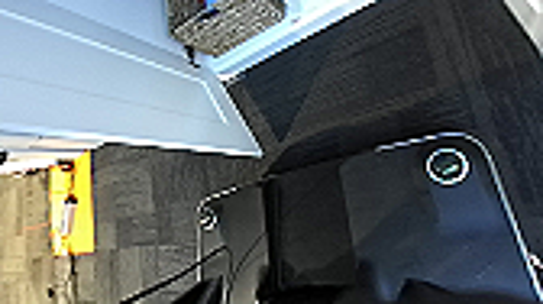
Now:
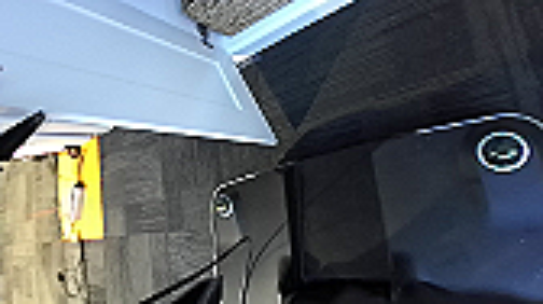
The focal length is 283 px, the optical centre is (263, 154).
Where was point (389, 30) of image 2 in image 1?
[361, 53]
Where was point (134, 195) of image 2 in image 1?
[124, 208]
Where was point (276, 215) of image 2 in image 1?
[256, 226]
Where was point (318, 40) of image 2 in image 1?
[298, 60]
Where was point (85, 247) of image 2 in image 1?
[76, 261]
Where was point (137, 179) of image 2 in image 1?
[128, 192]
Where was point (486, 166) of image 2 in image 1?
[433, 179]
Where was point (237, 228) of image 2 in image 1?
[221, 240]
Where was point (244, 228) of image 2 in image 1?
[226, 239]
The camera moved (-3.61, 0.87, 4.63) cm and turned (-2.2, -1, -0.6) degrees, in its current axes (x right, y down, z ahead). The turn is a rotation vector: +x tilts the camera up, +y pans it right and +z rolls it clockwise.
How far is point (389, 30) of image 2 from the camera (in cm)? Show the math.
Same point in image 1: (361, 53)
Lens distortion: small
With the camera's turn undone = (361, 53) rotated by (2.2, 1, 0.6) degrees = (369, 41)
Shift in x = 369 − 389 = -20 px
Pixels from centre = 369 − 263 = 106 px
Depth = (focal length × move right − pixels from centre × move ahead) / shift = (283 × (-3.61) − 106 × 4.63) / (-20) = (-1021.63 − 490.78) / (-20) = -1512.41 / (-20) = 75.6 cm
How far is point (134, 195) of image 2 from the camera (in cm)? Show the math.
Same point in image 1: (124, 208)
Lens distortion: small
With the camera's turn undone = (124, 208) rotated by (2.2, 1, 0.6) degrees = (130, 195)
Shift in x = 130 − 134 = -4 px, too small to triangulate
Depth ≈ 144.1 cm
